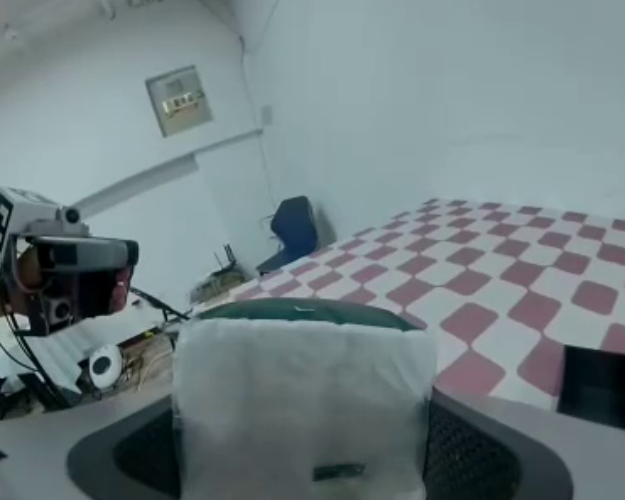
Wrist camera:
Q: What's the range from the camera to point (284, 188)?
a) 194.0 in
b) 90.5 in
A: b)
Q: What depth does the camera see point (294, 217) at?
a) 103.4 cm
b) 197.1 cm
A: b)
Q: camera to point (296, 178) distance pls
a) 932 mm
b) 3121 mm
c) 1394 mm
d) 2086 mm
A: d)
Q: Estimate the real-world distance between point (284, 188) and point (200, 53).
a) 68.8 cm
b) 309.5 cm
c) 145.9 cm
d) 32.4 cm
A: c)
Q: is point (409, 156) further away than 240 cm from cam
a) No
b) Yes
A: a)
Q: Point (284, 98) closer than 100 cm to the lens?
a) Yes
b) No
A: b)
